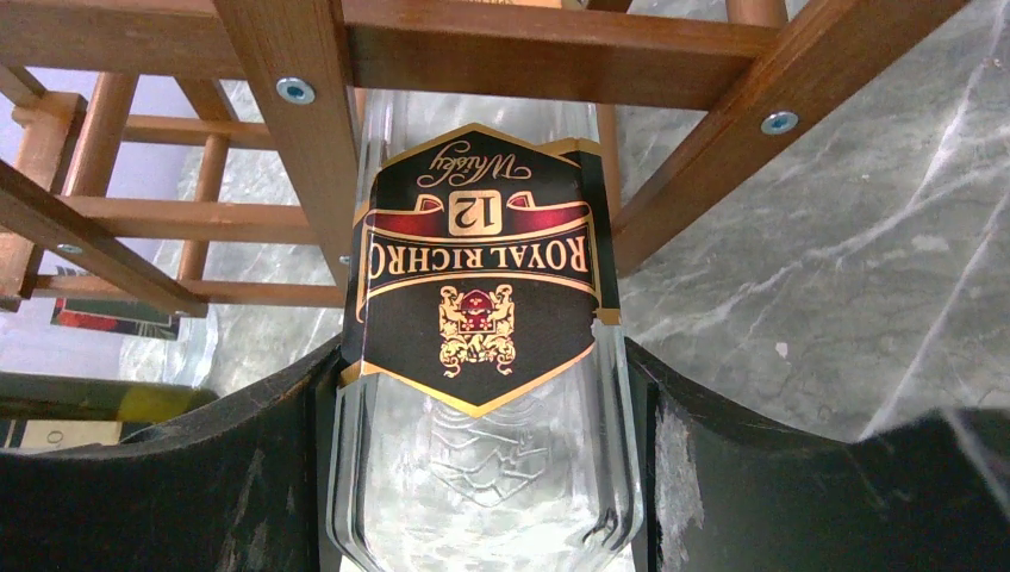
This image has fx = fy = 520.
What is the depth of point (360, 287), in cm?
11.4
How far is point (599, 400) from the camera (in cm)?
10.6
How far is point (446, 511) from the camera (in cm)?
9.7
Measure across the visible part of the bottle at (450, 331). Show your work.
Actual size: about 6.0 cm
Endpoints: (344, 331), (622, 331)
Size in pixels = 622 - 344 = 278 px
